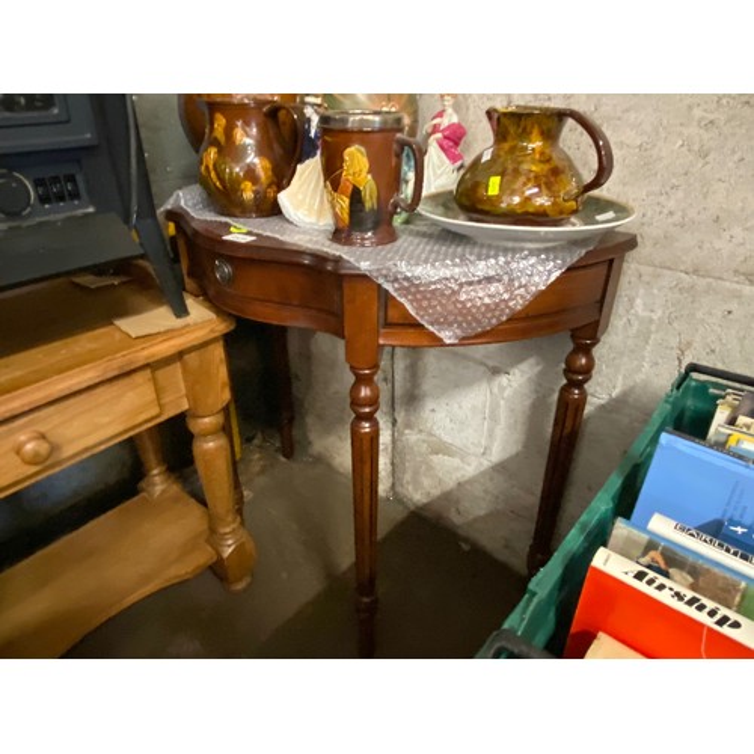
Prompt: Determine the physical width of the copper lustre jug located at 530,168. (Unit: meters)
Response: 0.217 meters.

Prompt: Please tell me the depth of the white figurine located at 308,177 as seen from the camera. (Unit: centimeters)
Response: 116.8 centimeters.

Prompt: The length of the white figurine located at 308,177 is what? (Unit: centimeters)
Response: 19.4 centimeters.

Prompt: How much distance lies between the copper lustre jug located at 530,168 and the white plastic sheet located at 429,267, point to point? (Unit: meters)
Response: 0.192 meters.

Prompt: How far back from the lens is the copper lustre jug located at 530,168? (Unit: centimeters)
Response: 104.3 centimeters.

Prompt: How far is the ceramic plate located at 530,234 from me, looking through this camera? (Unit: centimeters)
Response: 103.6 centimeters.

